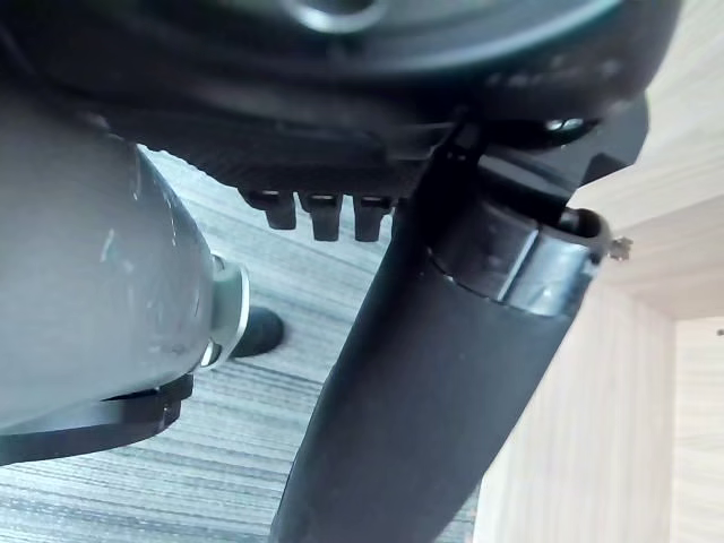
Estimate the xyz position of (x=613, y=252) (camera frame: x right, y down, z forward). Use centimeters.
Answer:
(35.8, -5.3, 50.6)

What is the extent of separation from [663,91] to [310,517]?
0.429 m

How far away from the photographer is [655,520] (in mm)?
562

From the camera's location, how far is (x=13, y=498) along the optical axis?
34.2cm

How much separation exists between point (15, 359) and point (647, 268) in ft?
2.170

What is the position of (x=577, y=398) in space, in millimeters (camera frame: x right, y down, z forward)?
(331, 181, 551)

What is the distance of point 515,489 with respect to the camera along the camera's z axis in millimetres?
491

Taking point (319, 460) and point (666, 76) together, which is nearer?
point (319, 460)

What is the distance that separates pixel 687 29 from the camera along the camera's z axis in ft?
0.854

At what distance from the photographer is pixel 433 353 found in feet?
0.152

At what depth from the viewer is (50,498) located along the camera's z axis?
0.354 metres

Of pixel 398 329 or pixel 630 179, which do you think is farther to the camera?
pixel 630 179

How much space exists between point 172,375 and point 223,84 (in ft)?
0.419

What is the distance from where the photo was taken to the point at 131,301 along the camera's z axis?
0.092 meters

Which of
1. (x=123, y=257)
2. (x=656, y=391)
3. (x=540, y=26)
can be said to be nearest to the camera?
(x=540, y=26)

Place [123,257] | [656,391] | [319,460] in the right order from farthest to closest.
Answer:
1. [656,391]
2. [123,257]
3. [319,460]

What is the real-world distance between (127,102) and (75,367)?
0.070 m

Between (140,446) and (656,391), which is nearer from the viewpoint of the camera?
(140,446)

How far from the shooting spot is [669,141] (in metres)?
0.337

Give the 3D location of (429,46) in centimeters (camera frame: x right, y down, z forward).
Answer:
(0.6, -2.5, 3.5)

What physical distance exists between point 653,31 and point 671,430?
2.688 ft

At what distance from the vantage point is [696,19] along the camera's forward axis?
0.827ft

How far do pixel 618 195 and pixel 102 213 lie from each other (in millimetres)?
504
